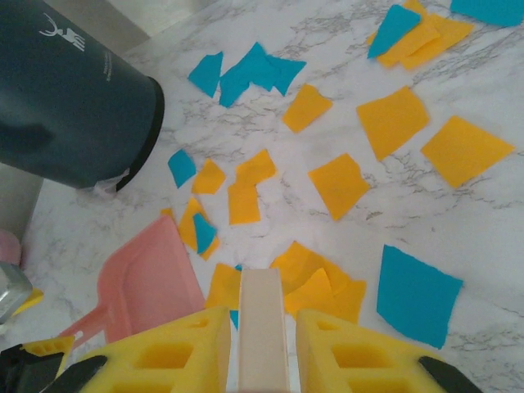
Input: Pick the nearer of the table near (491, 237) and the paper scraps.
Output: The table
Input: width check, the paper scraps vs 0.8 inches: is it wider
Write 1 for yes and 0 for no.
Output: 1
Input: How much distance separates the camera from the dark bin?
Output: 15.6 inches
